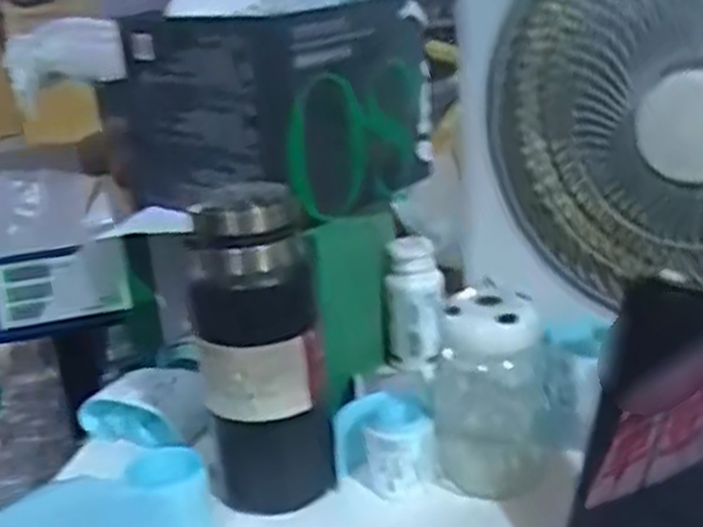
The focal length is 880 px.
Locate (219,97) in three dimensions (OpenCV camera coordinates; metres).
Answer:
(-0.090, -0.114, 0.603)

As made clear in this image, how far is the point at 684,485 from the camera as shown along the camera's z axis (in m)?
0.478

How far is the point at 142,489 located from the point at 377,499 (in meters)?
0.154

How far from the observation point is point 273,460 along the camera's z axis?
579mm

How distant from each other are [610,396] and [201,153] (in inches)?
13.32

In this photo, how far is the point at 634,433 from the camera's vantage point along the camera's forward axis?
19.09 inches

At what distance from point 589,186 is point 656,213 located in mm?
54

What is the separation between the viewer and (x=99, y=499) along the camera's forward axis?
56.4 cm

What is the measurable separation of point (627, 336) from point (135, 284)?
1055 mm

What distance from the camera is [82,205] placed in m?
1.586

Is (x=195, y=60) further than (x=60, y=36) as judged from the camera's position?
No

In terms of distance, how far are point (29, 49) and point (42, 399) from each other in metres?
0.659

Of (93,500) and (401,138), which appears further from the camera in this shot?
(401,138)

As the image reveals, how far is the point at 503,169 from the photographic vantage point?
0.747m

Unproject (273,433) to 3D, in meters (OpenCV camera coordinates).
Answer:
(-0.051, 0.110, 0.568)

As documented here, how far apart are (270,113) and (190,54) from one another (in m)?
0.072

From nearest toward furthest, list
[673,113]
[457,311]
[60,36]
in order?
[457,311]
[673,113]
[60,36]

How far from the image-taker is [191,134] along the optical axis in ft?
2.112

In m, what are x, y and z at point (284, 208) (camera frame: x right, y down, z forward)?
(-0.041, -0.034, 0.532)

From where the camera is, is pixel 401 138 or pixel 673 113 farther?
pixel 401 138

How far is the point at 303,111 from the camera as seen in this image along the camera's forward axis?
23.89 inches

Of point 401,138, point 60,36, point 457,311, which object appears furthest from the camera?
point 60,36

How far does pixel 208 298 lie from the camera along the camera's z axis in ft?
1.798
